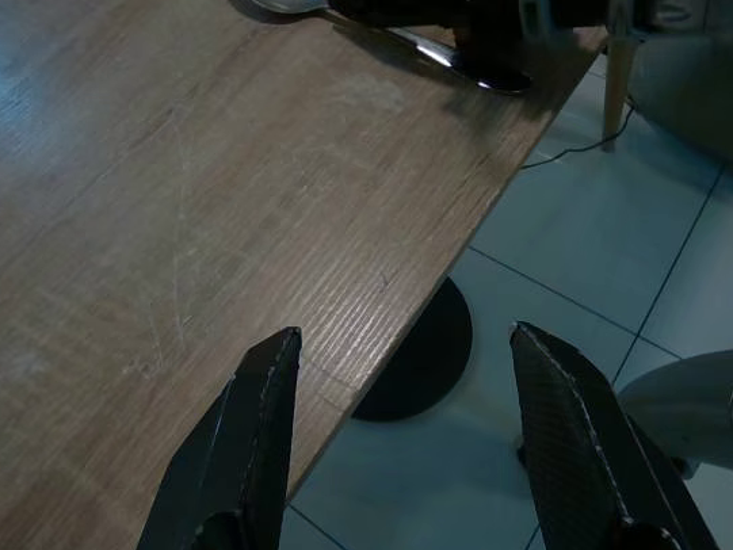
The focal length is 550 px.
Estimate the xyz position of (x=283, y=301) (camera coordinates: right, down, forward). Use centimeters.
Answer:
(-3.1, 1.0, 21.1)

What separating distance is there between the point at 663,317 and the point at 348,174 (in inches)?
32.89

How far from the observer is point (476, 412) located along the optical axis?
874mm

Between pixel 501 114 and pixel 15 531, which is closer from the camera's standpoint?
pixel 15 531

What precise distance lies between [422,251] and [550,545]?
0.484ft

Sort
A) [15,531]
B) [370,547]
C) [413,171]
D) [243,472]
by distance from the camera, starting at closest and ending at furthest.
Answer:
1. [243,472]
2. [15,531]
3. [413,171]
4. [370,547]

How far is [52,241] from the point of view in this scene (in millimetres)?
218

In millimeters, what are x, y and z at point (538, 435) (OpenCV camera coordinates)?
(28, 26, 91)

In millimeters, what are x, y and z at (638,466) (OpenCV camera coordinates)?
(34, 24, 71)

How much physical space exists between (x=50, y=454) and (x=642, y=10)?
0.265m

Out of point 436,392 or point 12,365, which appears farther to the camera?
point 436,392

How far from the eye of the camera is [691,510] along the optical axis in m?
0.068

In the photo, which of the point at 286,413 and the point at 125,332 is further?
the point at 125,332

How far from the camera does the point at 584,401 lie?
3.17 inches

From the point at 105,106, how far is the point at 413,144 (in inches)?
5.52

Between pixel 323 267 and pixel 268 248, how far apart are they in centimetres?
2.3

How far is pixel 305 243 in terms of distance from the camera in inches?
8.77

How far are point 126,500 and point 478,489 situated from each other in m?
0.750

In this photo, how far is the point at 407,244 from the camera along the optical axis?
0.224 meters

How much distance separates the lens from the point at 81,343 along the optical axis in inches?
7.89

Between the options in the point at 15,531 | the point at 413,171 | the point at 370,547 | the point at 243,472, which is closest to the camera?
the point at 243,472

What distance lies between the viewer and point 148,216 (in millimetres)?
225

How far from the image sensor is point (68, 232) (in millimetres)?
220
